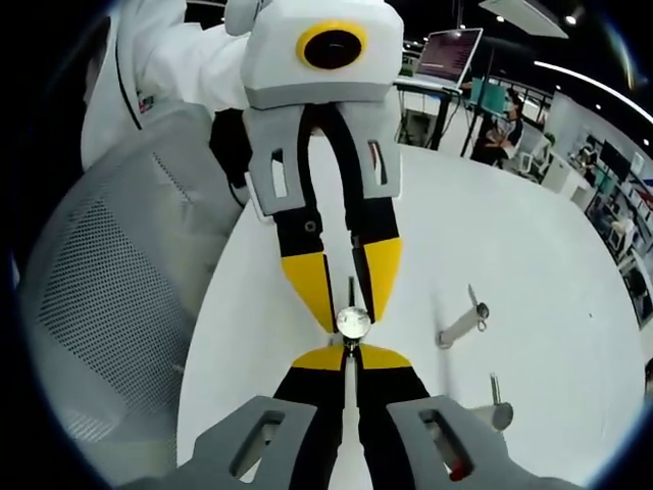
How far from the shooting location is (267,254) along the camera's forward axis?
0.739ft

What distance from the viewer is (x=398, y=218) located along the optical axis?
279 mm

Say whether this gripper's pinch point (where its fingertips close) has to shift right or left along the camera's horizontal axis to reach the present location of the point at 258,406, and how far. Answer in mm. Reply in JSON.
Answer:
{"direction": "left", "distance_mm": 29}

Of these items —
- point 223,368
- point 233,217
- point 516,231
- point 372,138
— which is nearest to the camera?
point 372,138

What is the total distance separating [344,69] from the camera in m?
0.071

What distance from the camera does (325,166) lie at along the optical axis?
14.40 inches

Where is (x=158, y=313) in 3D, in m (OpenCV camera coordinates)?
(-0.178, 0.063, 0.150)

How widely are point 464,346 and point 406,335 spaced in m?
0.062

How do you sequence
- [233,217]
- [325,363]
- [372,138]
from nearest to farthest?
[325,363] → [372,138] → [233,217]

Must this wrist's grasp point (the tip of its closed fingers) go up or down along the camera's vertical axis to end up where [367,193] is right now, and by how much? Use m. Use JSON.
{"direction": "up", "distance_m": 0.091}

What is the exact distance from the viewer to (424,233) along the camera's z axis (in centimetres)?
26.4

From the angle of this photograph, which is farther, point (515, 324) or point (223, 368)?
point (515, 324)

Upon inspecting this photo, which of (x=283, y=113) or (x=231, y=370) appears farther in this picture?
(x=231, y=370)

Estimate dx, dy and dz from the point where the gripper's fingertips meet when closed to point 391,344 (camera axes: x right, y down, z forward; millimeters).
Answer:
(39, 18, 43)

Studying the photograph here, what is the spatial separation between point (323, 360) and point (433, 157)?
0.505 m

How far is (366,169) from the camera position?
0.350ft

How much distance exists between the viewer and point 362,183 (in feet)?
0.350

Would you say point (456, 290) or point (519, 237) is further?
point (519, 237)

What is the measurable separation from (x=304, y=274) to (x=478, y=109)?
6.308 feet

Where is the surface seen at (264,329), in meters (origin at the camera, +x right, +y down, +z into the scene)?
(-0.065, 0.068, 0.170)

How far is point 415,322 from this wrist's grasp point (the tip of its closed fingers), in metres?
0.088

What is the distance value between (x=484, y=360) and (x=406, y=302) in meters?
0.102

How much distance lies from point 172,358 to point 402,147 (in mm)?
575

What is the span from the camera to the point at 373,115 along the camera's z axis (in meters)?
0.105

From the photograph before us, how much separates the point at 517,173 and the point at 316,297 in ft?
9.133

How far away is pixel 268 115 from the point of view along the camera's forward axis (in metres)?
0.094

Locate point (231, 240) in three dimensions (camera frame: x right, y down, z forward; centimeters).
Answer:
(-13.0, -1.2, 23.6)
